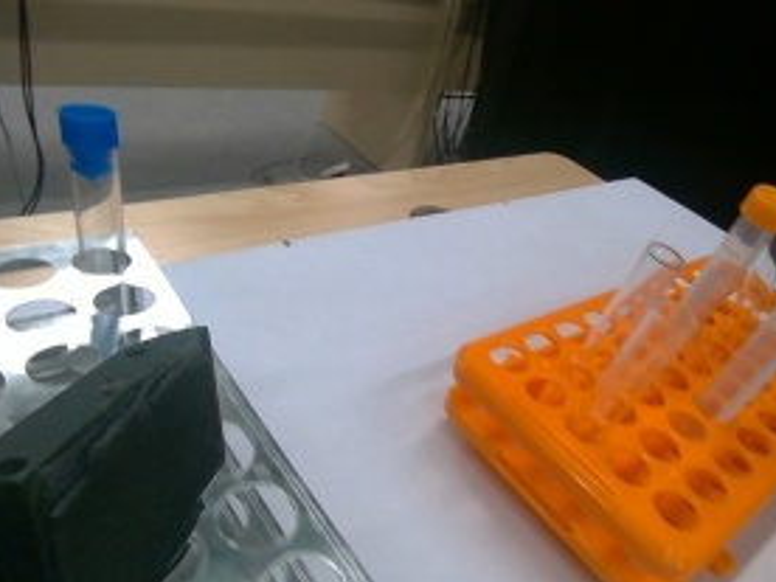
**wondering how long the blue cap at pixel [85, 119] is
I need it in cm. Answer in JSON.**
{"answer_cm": 2.3}

